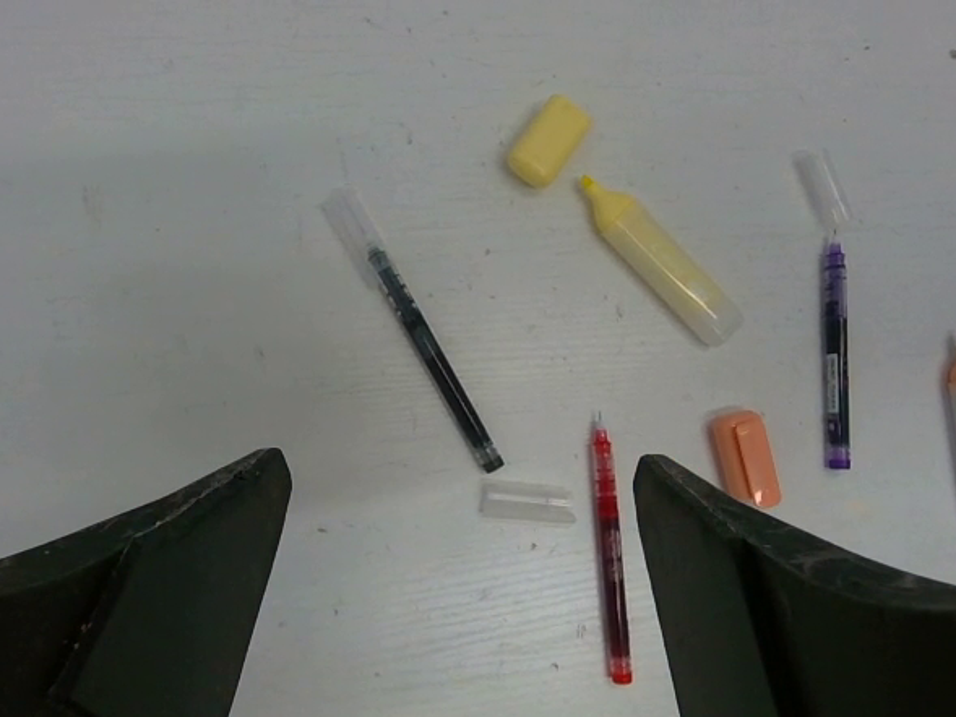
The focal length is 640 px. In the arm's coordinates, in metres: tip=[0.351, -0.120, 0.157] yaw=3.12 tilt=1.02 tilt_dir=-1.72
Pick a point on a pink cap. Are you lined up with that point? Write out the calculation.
Pink cap: at (744, 458)
Going straight down, the gripper lands at: (408, 471)
Error right in the picture ~ 0.154 m
Error up in the picture ~ 0.006 m
Picture right, in the arm's axes = (cos(yaw), sin(yaw)) = (cos(3.12), sin(3.12)) = (-1.000, 0.022)
Picture up, in the arm's axes = (-sin(yaw), cos(yaw)) = (-0.022, -1.000)
Move = error right * picture right + error up * picture up = 0.154 * (-1.000, 0.022) + 0.006 * (-0.022, -1.000) = (-0.154, -0.003) m
New position = tip + move = (0.351, -0.120) + (-0.154, -0.003) = (0.197, -0.123) m
Length of the move = sqrt((-0.154)**2 + (-0.003)**2) = 0.154 m
Lined up (within 0.02 m)? 0.154 >= 0.02, so no
